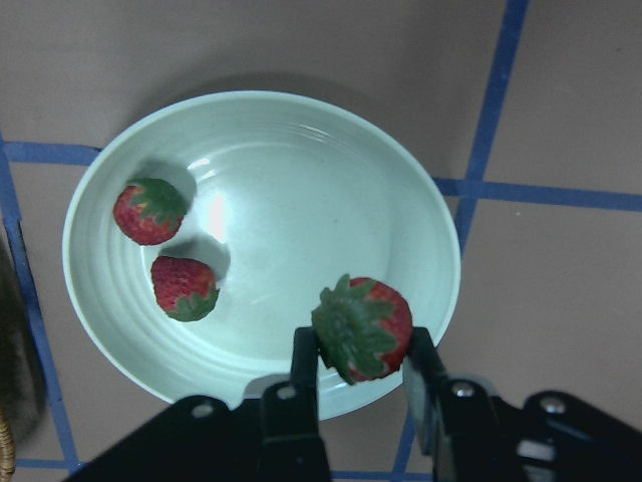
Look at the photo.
point x=217, y=315 camera distance: 10.6 inches
point x=83, y=350 camera distance: 11.3 inches
point x=135, y=442 camera distance: 3.7 inches
point x=559, y=242 camera distance: 10.3 inches
point x=342, y=383 camera distance: 11.1 inches
point x=61, y=74 camera distance: 8.3 inches
point x=217, y=315 / point x=559, y=242 distance: 7.8 inches
